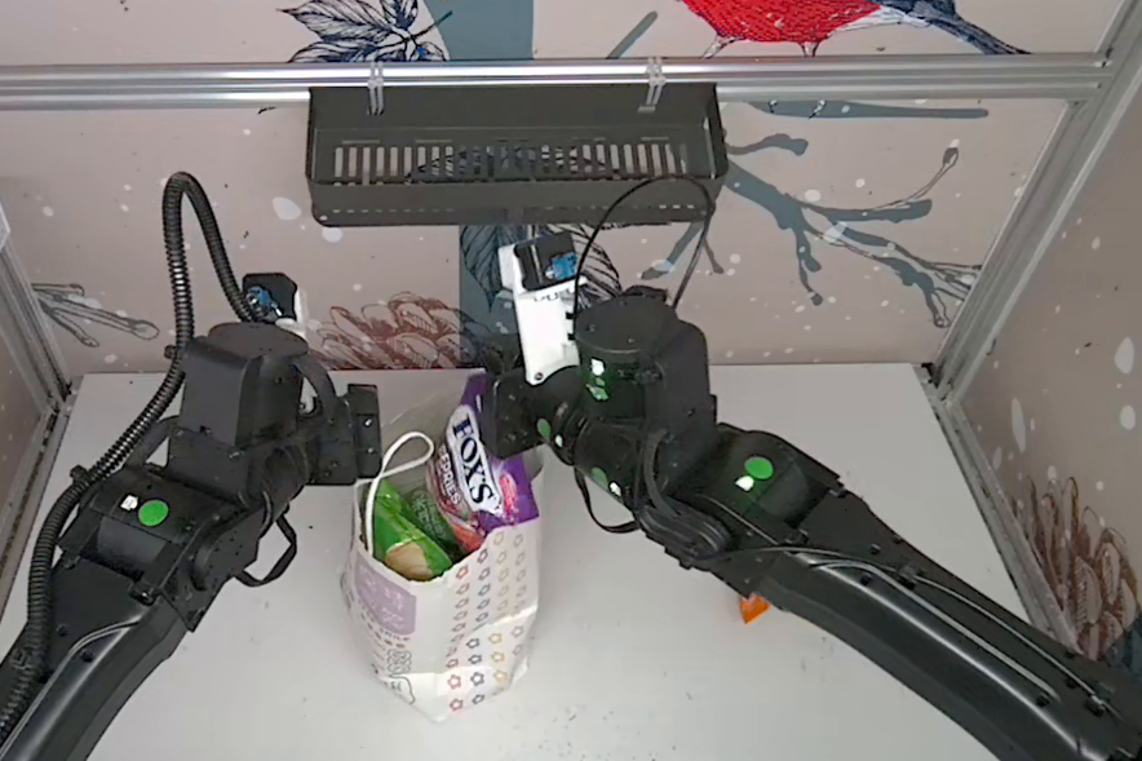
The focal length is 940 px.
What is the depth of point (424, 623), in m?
0.798
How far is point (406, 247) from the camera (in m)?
1.123
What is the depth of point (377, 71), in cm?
91.7
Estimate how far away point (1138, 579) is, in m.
0.926
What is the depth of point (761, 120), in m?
1.009
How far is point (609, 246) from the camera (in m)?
1.133
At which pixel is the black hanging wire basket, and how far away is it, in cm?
(373, 163), 95.0 cm
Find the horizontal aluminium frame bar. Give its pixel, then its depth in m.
(319, 83), 0.952 m
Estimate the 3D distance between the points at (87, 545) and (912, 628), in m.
0.418
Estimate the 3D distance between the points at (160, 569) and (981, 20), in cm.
93.9
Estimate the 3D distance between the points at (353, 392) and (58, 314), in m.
0.695
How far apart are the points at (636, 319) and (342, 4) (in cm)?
57.7
